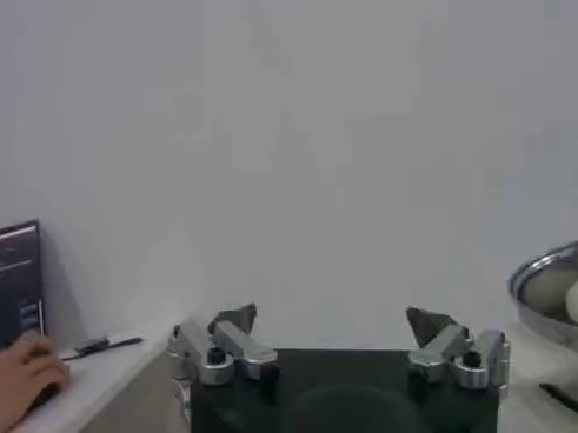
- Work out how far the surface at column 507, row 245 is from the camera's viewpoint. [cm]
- 64.5 cm.
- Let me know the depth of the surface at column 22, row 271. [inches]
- 29.8 in.
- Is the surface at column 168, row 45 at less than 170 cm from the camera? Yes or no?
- Yes.
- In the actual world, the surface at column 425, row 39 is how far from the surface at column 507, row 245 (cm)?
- 37.7 cm.
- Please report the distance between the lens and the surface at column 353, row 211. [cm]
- 68.4 cm.
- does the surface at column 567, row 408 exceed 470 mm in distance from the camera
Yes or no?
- No.
